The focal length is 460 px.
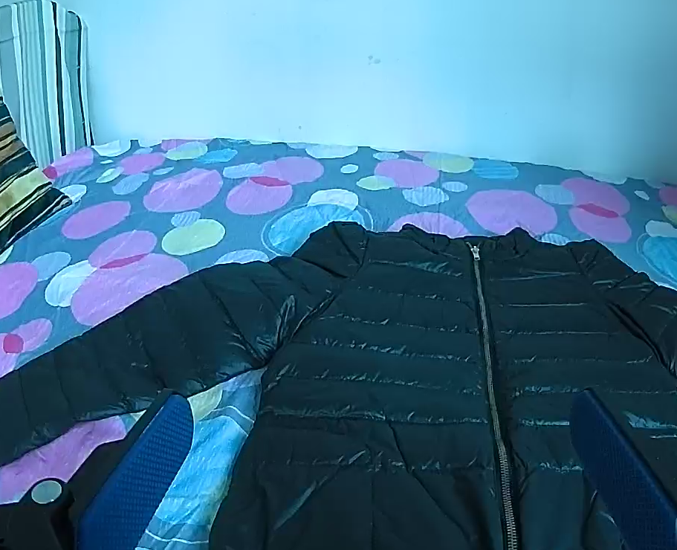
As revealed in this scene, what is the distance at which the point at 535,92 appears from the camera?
2.615ft

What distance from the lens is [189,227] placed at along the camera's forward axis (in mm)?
703

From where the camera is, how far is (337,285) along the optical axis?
51.4 centimetres

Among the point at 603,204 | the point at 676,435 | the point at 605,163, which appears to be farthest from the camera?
the point at 605,163

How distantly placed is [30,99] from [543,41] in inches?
44.70

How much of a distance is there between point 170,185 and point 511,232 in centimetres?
62.1

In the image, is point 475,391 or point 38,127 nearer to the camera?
point 475,391

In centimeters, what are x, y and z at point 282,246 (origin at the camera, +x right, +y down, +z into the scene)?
(-7.9, -4.0, 64.6)

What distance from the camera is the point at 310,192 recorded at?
77.6cm

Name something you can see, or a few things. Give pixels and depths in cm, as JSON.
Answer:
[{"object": "black quilted puffer jacket", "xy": [420, 402], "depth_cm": 37.2}, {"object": "striped headboard", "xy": [33, 68], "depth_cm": 82.4}, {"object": "bed", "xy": [307, 201], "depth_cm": 75.5}]

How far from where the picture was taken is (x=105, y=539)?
6.7 centimetres

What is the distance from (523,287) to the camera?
51.6 centimetres

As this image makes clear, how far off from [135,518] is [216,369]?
0.363m

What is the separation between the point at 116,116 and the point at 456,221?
926 millimetres

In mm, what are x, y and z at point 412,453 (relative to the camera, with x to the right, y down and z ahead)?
(54, 136, 325)

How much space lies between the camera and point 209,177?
84.5 centimetres

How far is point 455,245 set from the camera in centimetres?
59.1

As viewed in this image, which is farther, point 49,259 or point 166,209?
point 166,209
